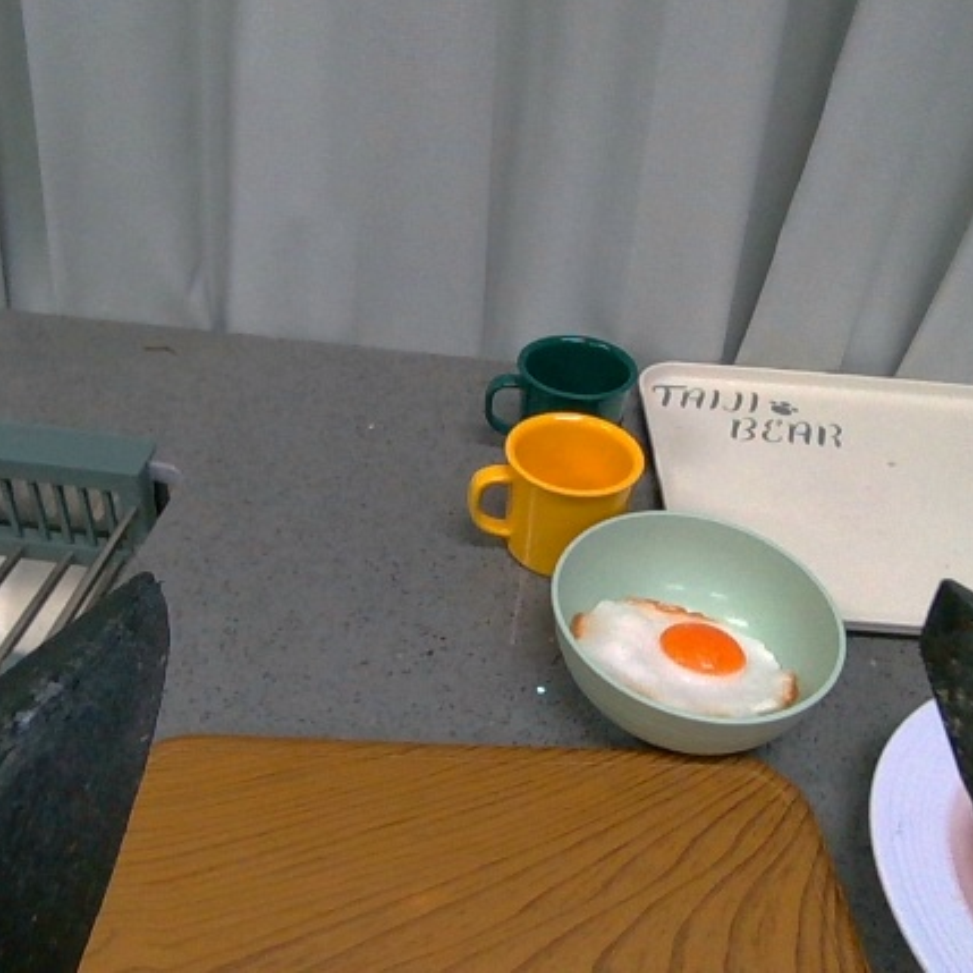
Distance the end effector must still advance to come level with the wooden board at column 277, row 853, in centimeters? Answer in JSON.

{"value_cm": 14.7}

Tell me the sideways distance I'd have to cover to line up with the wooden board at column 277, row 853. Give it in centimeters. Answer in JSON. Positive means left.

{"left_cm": 7.8}

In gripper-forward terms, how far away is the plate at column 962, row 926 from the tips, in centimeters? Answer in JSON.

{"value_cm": 11.8}

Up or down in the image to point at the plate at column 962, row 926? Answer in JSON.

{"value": "down"}

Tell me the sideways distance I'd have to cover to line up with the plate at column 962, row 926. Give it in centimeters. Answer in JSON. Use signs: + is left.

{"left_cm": -17.7}

